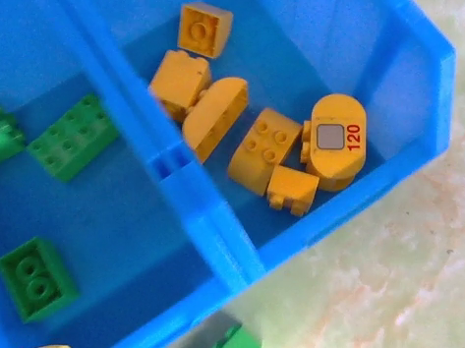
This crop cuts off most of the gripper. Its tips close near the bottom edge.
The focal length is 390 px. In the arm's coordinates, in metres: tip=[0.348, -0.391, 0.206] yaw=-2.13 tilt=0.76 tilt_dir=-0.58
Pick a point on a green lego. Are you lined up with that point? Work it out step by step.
Green lego: pixel (86, 131)
Spot straight below the gripper: (261, 327)
Error right in the picture: about -0.131 m
Error up in the picture: about 0.138 m
Picture right, in the arm's axes = (cos(yaw), sin(yaw)) = (cos(-2.13), sin(-2.13)) = (-0.531, -0.848)
Picture up, in the arm's axes = (-sin(yaw), cos(yaw)) = (0.848, -0.531)
Move = error right * picture right + error up * picture up = -0.131 * (-0.531, -0.848) + 0.138 * (0.848, -0.531) = (0.187, 0.038) m
Target = tip + move = (0.348, -0.391) + (0.187, 0.038) = (0.535, -0.353) m
Distance to move = sqrt(0.187^2 + 0.038^2) = 0.191 m
Lined up (within 0.02 m)? 0.191 >= 0.02, so no
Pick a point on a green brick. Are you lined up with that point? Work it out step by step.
Green brick: pixel (35, 276)
Spot straight below the gripper: (261, 327)
Error right in the picture: about -0.155 m
Error up in the picture: about 0.031 m
Picture right, in the arm's axes = (cos(yaw), sin(yaw)) = (cos(-2.13), sin(-2.13)) = (-0.531, -0.848)
Picture up, in the arm's axes = (-sin(yaw), cos(yaw)) = (0.848, -0.531)
Move = error right * picture right + error up * picture up = -0.155 * (-0.531, -0.848) + 0.031 * (0.848, -0.531) = (0.109, 0.115) m
Target = tip + move = (0.348, -0.391) + (0.109, 0.115) = (0.457, -0.276) m
Distance to move = sqrt(0.109^2 + 0.115^2) = 0.158 m
Lined up (within 0.02 m)? 0.158 >= 0.02, so no
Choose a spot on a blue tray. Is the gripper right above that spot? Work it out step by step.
Blue tray: pixel (159, 239)
Spot straight below the gripper: (261, 327)
Error right in the picture: about -0.076 m
Error up in the picture: about 0.062 m
Picture right, in the arm's axes = (cos(yaw), sin(yaw)) = (cos(-2.13), sin(-2.13)) = (-0.531, -0.848)
Picture up, in the arm's axes = (-sin(yaw), cos(yaw)) = (0.848, -0.531)
Move = error right * picture right + error up * picture up = -0.076 * (-0.531, -0.848) + 0.062 * (0.848, -0.531) = (0.093, 0.032) m
Target = tip + move = (0.348, -0.391) + (0.093, 0.032) = (0.441, -0.359) m
Distance to move = sqrt(0.093^2 + 0.032^2) = 0.098 m
Lined up (within 0.02 m)? 0.098 >= 0.02, so no
